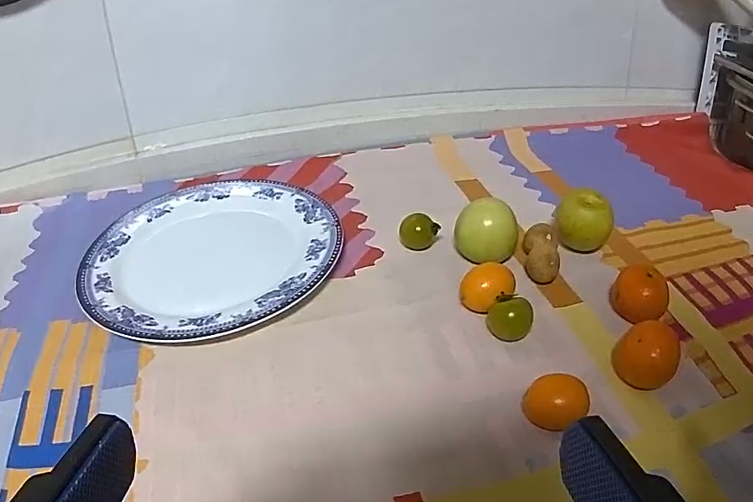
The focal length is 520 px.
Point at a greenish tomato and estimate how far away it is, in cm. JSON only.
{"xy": [486, 223], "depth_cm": 36.4}
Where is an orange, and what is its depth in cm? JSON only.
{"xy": [645, 356], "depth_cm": 25.8}
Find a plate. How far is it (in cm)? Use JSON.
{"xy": [206, 261], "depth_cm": 40.4}
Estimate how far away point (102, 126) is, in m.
0.476
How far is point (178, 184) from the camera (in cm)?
50.1
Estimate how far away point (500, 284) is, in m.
0.325
